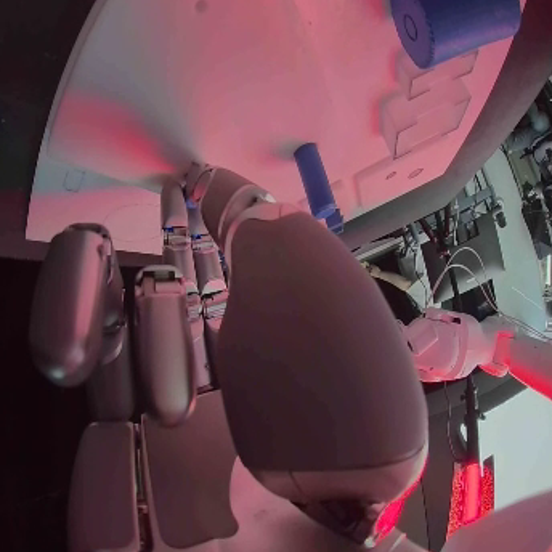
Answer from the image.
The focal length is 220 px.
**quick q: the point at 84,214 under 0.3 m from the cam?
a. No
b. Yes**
b

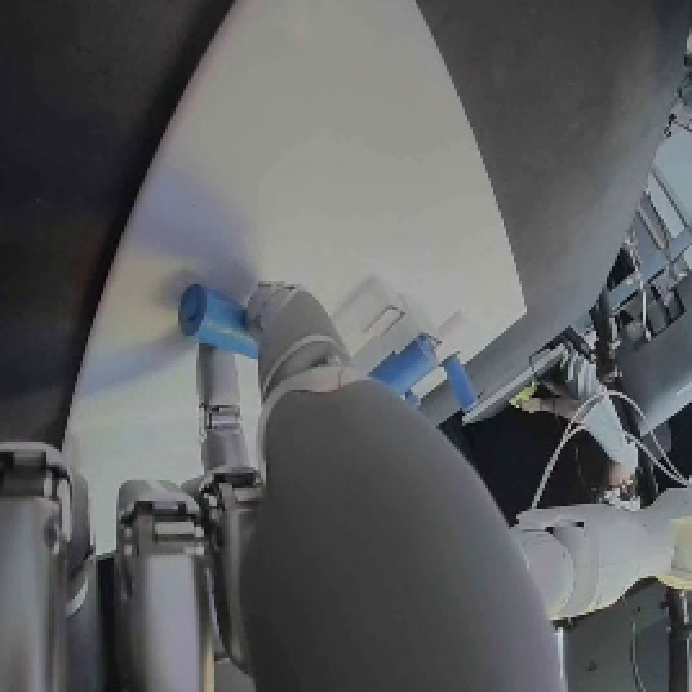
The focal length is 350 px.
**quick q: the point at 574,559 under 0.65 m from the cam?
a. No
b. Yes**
b

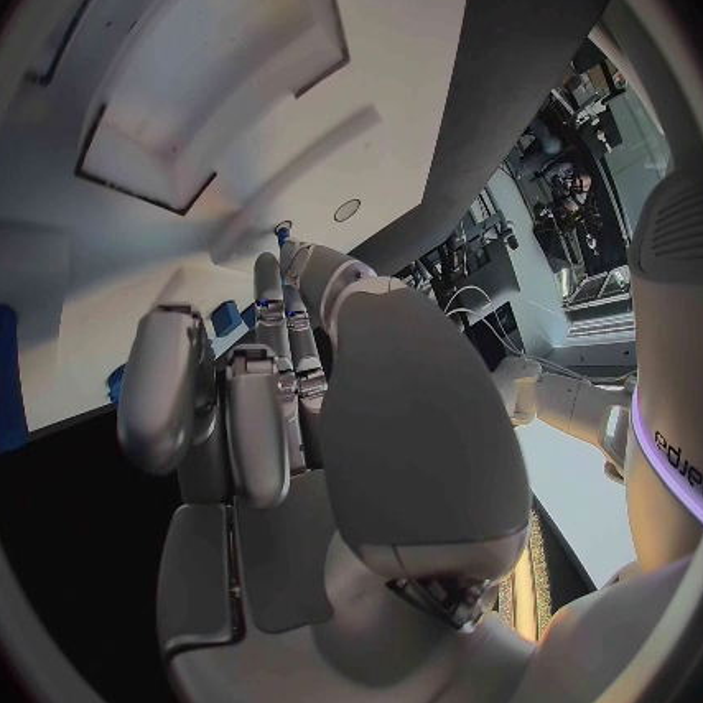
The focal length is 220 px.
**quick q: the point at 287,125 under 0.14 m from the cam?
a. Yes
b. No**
a

